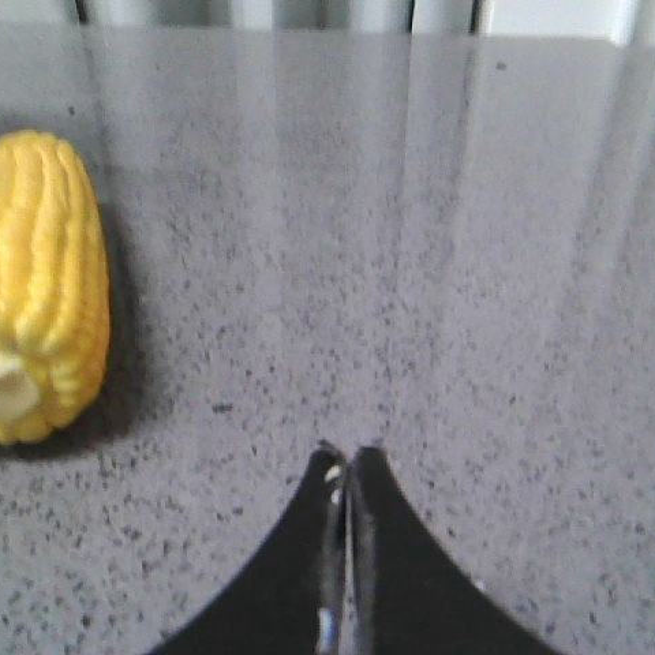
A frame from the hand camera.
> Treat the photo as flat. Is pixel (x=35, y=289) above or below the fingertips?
In the photo, pixel (x=35, y=289) is above the fingertips.
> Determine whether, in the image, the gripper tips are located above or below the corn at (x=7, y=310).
The gripper tips appear below the corn at (x=7, y=310) in the image.
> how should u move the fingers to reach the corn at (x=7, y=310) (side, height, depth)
84 mm to the left, 13 mm up and 58 mm forward, relative to the hand.
